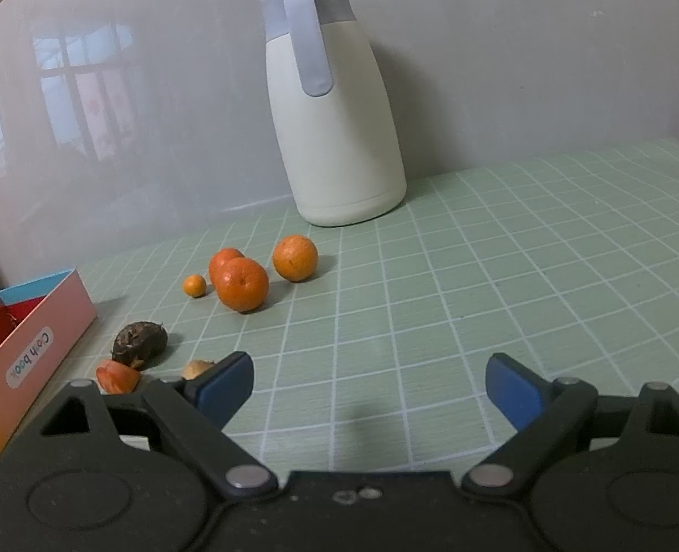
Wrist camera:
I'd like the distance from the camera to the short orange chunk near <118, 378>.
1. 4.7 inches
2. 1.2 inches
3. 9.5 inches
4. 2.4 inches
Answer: 3
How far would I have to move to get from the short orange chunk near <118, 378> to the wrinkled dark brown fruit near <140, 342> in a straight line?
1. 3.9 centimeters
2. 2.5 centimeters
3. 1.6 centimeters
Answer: 1
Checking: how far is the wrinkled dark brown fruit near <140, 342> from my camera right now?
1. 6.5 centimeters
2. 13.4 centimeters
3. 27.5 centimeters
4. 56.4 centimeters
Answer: 3
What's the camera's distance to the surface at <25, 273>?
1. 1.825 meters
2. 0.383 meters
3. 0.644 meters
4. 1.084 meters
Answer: 3
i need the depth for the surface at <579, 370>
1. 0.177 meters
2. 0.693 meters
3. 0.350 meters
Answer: 1
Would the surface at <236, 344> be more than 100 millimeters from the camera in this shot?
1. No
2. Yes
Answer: 2
